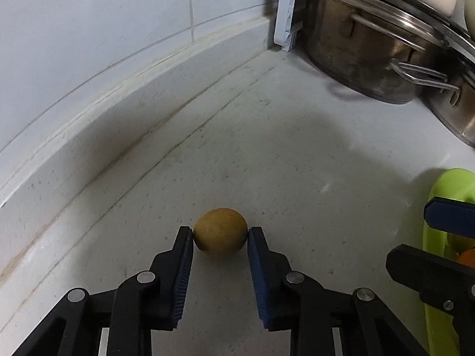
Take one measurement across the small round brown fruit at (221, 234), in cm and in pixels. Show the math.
Physical span: about 2.4 cm
Endpoints: (210, 211), (231, 254)
Apparent span = sqrt((231 - 210)^2 + (254 - 211)^2) = 48 px
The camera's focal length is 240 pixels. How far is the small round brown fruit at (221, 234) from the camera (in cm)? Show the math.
Distance = focal length * physical span / apparent span = 240 * 2.4 / 48 = 12.0 cm
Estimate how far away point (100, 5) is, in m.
0.10
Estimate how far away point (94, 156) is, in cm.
14.4
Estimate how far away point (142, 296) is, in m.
0.07
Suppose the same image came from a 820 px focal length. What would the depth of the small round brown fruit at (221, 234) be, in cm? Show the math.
Distance = focal length * physical span / apparent span = 820 * 2.4 / 48 = 41.0 cm
